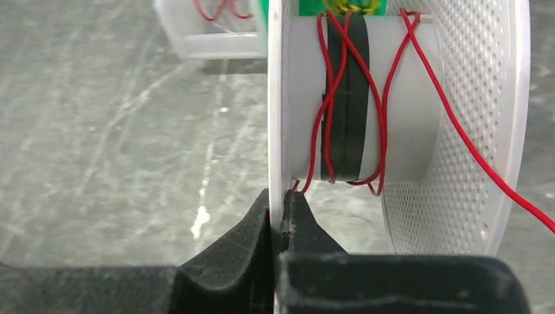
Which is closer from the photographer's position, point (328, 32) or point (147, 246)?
point (328, 32)

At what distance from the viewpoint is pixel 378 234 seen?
0.37 metres

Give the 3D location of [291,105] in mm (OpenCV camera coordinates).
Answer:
(5, -19, 144)

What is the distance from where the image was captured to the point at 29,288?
1.39 inches

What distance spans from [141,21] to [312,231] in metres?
0.50

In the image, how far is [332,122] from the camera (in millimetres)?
146

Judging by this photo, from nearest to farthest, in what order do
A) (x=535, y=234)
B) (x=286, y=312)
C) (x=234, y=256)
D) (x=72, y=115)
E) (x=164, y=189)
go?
(x=286, y=312), (x=234, y=256), (x=535, y=234), (x=164, y=189), (x=72, y=115)

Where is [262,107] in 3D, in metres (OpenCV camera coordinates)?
(-0.017, -0.055, 0.437)

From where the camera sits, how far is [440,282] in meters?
0.03

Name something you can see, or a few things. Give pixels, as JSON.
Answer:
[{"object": "red cable", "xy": [384, 104]}]

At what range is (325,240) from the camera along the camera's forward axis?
9.6cm

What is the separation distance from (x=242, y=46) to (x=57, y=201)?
350 mm

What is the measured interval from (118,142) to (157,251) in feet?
0.50

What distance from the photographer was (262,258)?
0.09m

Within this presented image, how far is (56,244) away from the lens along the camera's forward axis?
0.55 m

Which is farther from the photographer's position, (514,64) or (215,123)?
(215,123)

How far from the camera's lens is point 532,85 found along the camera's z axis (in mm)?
328

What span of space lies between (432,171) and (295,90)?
0.06 meters
